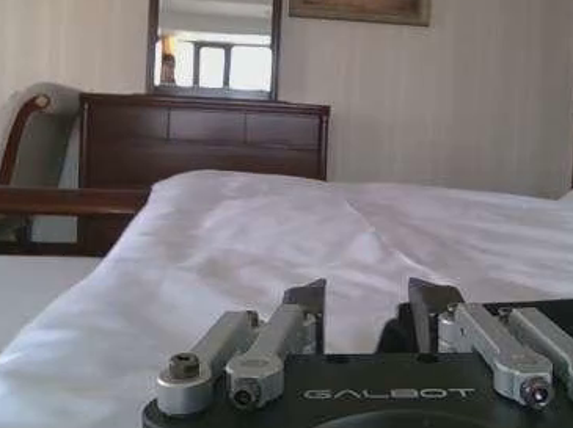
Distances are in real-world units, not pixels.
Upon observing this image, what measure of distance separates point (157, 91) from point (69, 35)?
0.546 m

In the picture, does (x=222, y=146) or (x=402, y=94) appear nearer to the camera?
(x=222, y=146)

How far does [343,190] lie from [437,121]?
2428 millimetres

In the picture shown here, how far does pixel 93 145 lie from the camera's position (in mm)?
2927

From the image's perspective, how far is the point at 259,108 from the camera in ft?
9.713

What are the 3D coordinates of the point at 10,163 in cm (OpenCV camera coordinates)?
(-113.9, -21.3, 265.0)

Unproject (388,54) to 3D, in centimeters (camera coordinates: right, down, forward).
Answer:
(58.4, -91.3, 344.0)

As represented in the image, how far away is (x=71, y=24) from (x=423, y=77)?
1944 mm

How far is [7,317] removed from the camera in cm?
97.0

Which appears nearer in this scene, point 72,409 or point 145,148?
point 72,409

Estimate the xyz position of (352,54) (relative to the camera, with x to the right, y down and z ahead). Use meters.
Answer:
(0.375, -0.905, 3.426)

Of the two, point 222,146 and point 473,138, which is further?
point 473,138

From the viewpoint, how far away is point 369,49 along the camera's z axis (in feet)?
11.252

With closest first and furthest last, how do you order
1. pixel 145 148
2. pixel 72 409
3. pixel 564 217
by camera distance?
pixel 72 409, pixel 564 217, pixel 145 148

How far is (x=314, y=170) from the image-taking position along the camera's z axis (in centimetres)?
301.6

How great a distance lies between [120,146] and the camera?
9.624ft

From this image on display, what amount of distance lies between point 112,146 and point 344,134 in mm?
1271

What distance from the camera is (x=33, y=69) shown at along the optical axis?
3314mm

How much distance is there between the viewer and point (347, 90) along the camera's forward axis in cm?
345.3

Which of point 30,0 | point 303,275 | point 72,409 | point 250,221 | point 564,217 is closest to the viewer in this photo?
point 72,409

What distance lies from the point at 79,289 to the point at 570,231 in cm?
65.3

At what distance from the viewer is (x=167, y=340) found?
0.380m

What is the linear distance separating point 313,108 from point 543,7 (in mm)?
1642
